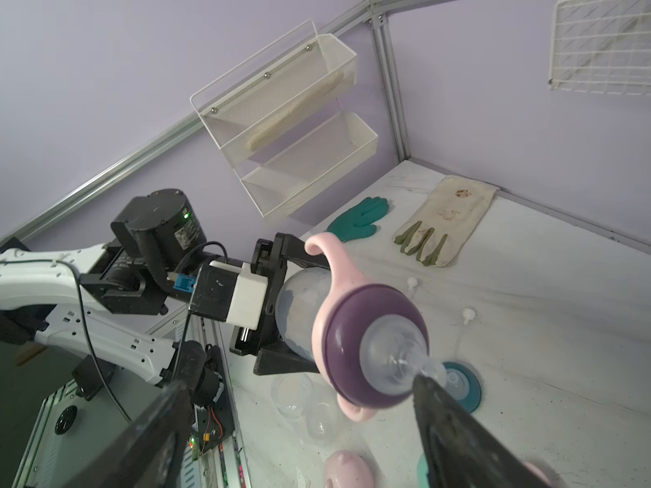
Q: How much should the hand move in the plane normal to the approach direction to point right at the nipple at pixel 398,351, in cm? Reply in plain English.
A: The sideways and vertical offset from the gripper's axis to the nipple at pixel 398,351 is 5.0 cm to the right and 2.1 cm down.
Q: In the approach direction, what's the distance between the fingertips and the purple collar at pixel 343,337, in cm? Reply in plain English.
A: Looking down the gripper's axis, the fingertips are behind the purple collar at pixel 343,337 by 4.5 cm.
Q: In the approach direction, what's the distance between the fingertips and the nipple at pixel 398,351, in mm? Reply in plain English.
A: Along the gripper's pointing direction, the nipple at pixel 398,351 lies ahead of the fingertips by 38 mm.
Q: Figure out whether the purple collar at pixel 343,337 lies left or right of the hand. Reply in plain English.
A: Compared with the jaws, the purple collar at pixel 343,337 is off to the right.
